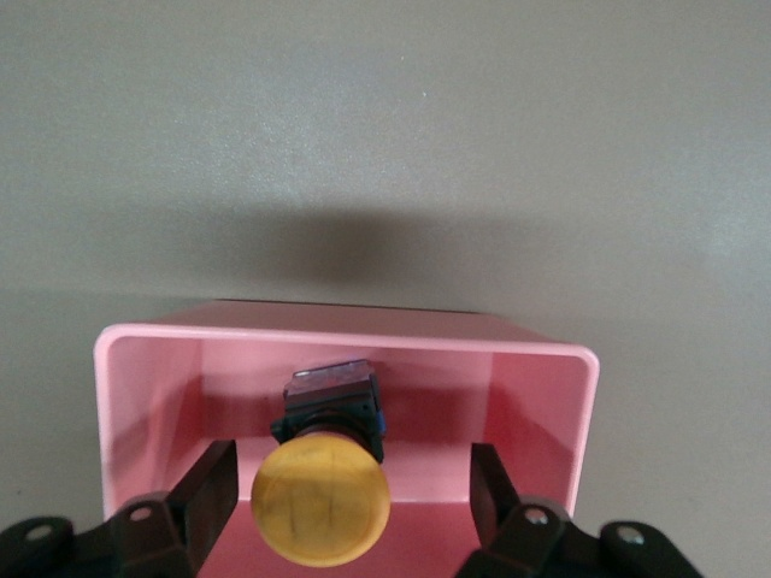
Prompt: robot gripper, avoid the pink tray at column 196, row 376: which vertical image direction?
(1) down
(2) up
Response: (1)

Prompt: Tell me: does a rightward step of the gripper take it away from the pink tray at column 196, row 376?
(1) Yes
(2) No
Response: (1)

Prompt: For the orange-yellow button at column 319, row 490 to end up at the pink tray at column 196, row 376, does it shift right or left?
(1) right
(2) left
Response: (2)

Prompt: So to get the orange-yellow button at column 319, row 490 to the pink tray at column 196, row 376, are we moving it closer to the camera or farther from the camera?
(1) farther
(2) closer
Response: (1)

